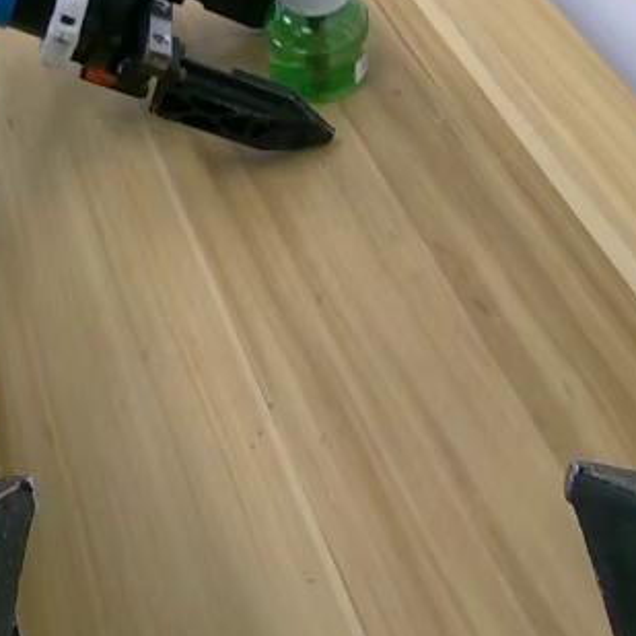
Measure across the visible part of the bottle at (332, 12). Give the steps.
Real size ≈ 3.9 cm
Edges: (272, 12), (367, 12)
Size in pixels = 367 - 272 = 95 px
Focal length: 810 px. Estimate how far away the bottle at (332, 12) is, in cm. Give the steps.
Depth = focal length × real size / size in pixels = 810 × 3.9 / 95 = 33.3 cm
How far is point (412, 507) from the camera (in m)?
0.258
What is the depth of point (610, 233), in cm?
30.3
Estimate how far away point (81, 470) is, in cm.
27.8
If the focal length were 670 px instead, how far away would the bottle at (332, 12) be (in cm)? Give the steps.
Depth = focal length × real size / size in pixels = 670 × 3.9 / 95 = 27.5 cm
